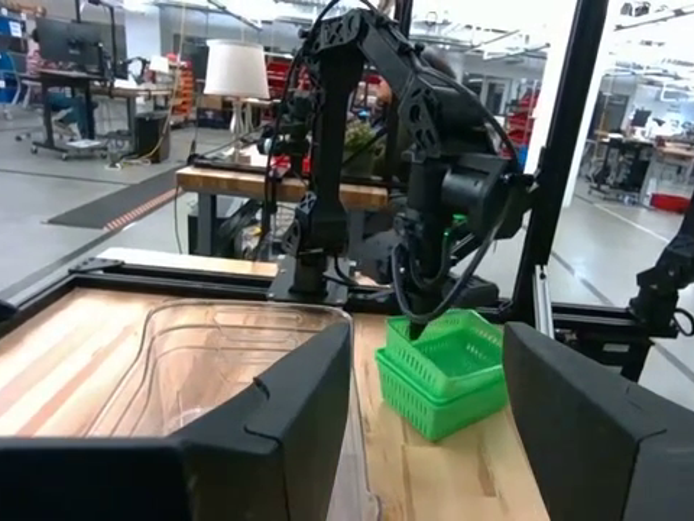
the green basket seen at (438,417) distance from fingertips (cm) = 42
